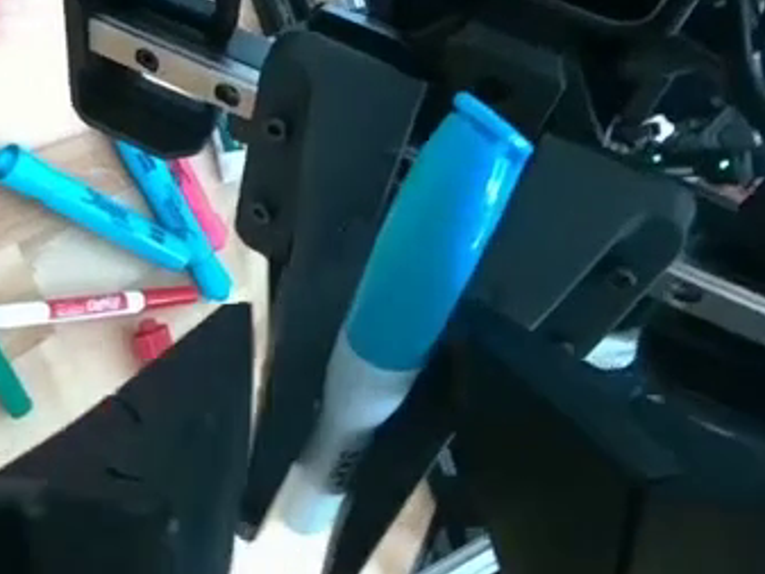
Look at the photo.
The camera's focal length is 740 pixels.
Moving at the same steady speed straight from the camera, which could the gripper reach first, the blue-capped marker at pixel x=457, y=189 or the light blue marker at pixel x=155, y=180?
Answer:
The blue-capped marker.
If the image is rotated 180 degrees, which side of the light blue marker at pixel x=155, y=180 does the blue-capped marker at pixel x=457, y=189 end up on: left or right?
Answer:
Left.
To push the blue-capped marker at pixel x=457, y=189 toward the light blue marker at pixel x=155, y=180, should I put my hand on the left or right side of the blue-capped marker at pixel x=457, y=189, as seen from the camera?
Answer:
Right.
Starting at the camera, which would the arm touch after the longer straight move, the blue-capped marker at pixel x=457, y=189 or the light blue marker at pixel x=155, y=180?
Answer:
The light blue marker.
